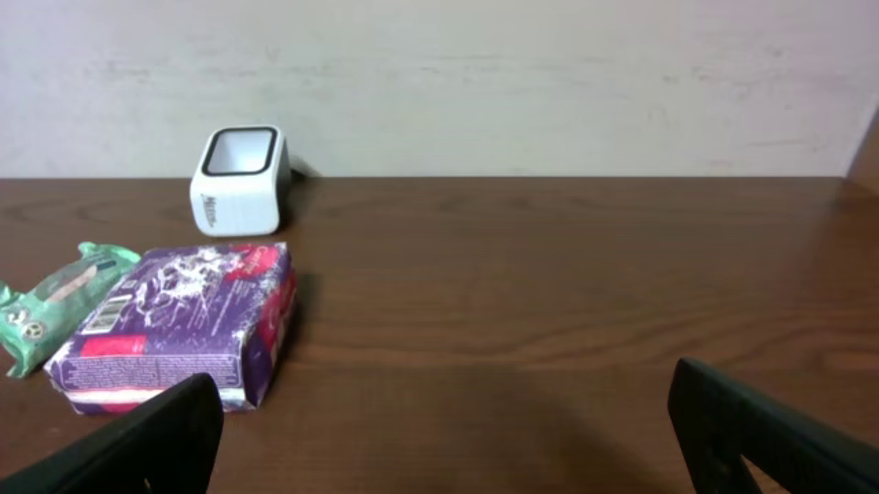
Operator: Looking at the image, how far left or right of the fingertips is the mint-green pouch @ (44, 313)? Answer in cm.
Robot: 28.3cm left
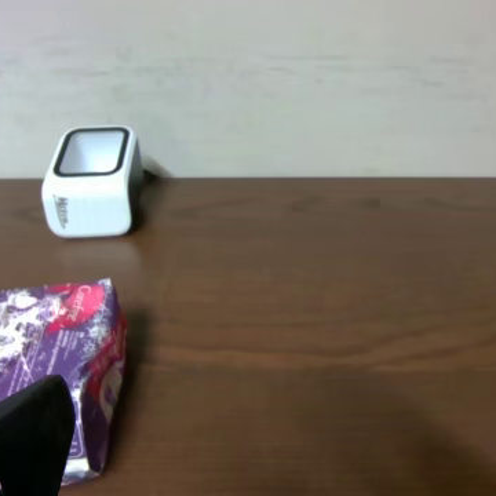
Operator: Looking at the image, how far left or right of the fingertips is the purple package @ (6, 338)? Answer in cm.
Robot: 17.2cm left
